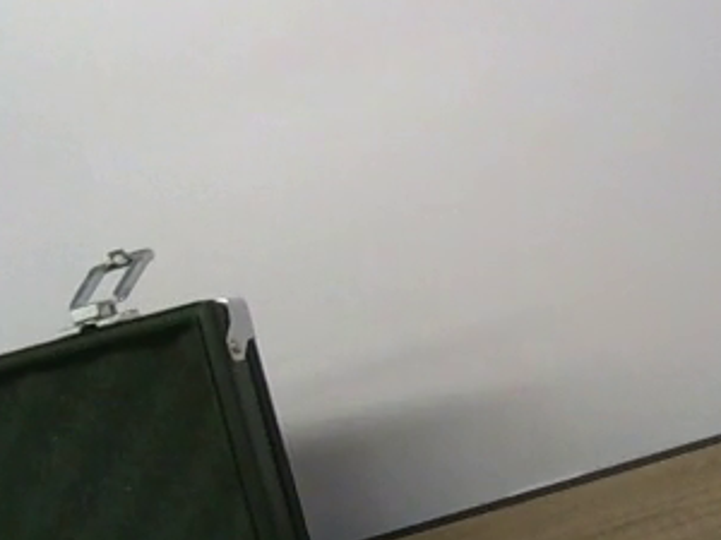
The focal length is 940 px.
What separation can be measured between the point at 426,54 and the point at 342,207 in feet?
0.32

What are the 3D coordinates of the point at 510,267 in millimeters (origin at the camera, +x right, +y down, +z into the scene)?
(88, -1, 544)

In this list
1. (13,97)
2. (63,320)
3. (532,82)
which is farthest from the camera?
(63,320)

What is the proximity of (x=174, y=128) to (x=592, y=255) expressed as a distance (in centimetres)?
24.4

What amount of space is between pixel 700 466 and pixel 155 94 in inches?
14.43

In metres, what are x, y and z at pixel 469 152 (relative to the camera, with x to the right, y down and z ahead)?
(0.062, -0.064, 0.527)

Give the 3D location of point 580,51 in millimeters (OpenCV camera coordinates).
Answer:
(118, -116, 506)

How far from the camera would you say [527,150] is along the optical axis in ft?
1.72

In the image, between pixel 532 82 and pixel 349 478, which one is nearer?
pixel 532 82

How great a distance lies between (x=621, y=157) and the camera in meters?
0.52

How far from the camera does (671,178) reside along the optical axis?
52.0cm

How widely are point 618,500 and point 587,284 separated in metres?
0.13

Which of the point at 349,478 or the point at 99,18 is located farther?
the point at 349,478

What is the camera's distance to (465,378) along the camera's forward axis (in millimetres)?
567

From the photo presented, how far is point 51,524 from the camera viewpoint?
357mm

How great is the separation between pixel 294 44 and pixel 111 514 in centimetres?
27.7

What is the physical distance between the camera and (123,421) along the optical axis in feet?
1.12

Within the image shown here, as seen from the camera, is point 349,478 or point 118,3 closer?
point 118,3

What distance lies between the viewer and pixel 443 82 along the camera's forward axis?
20.42 inches

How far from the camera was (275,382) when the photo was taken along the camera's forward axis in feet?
1.91

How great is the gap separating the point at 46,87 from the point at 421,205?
21.2cm

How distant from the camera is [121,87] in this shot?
0.54 m

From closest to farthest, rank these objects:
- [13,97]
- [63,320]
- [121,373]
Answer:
[121,373]
[13,97]
[63,320]
